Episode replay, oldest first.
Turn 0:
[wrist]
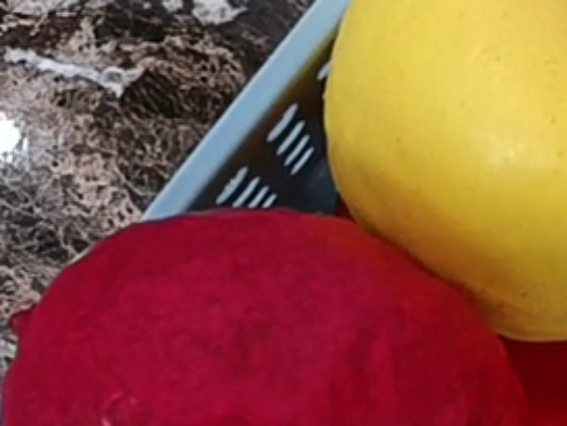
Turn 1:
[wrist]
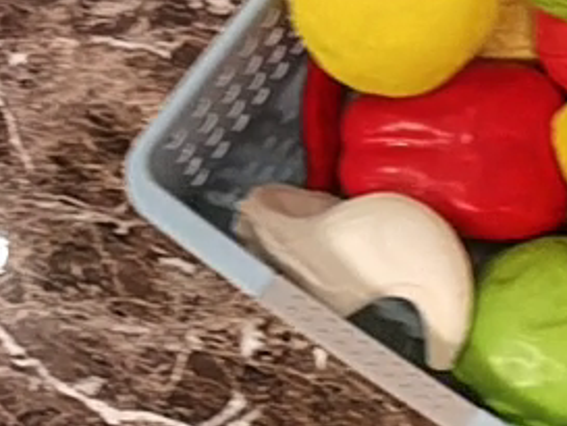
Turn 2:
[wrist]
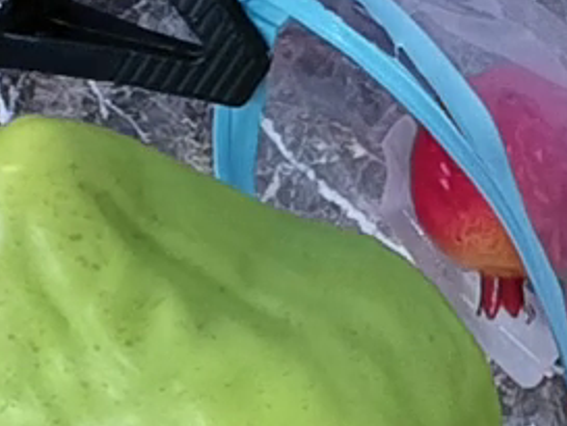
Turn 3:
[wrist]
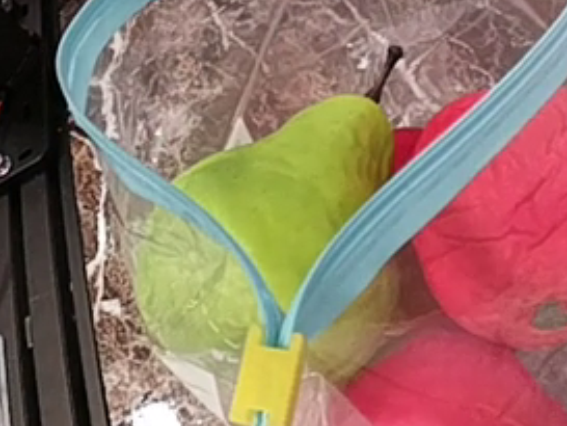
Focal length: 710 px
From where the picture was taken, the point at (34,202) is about 39.4 centimeters away.
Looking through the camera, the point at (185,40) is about 40.8 centimeters away.
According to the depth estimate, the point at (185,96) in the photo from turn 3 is 38.5 centimeters from the camera.
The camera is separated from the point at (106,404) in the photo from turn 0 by 7.0 centimeters.
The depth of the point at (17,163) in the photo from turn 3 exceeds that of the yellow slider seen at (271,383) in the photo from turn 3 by 31.1 centimeters.
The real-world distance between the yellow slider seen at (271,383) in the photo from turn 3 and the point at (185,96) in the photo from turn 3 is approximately 30.6 centimeters.
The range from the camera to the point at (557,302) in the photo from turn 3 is 16.2 centimeters.
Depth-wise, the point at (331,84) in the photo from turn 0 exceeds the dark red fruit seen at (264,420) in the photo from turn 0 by 3.9 centimeters.
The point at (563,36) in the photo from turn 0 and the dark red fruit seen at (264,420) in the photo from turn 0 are 5.4 centimeters apart.
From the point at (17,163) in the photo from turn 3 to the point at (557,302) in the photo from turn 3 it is 33.7 centimeters.
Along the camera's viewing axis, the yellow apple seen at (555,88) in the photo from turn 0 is 7.7 centimeters out.
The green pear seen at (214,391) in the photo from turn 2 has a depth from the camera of 7.1 centimeters.
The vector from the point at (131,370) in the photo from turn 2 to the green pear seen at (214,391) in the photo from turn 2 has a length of 0.9 centimeters.
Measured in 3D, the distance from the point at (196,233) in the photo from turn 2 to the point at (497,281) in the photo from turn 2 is 17.9 centimeters.
